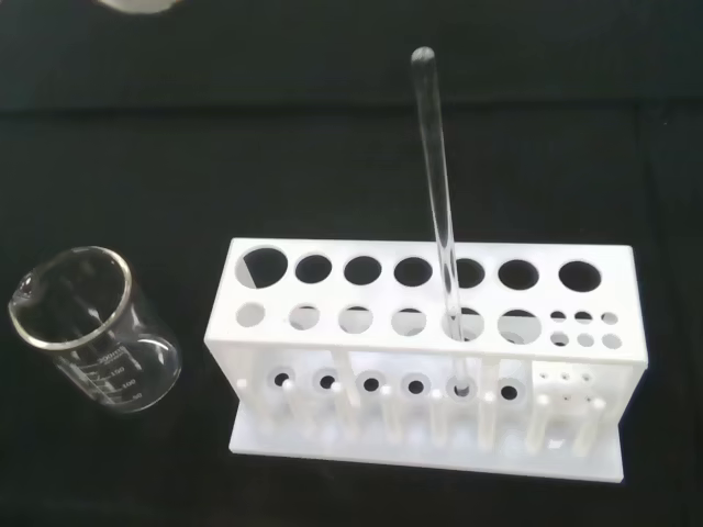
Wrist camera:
What depth does the camera see the spot at pixel 205,381 at? Tell me briefly. About 0.447 metres.
What's the z-distance of the spot at pixel 245,290 from the camera? Tell me briefly. 0.379 metres, roughly.
The spot at pixel 205,381 and the spot at pixel 245,290: distance? Answer in a sentence. I get 0.100 metres.
camera to the spot at pixel 108,309 distance pls
Tell me briefly. Roughly 0.419 metres.
Okay, the spot at pixel 517,18 versus the spot at pixel 152,422: which one's closer to the camera? Answer in a sentence. That's the spot at pixel 152,422.
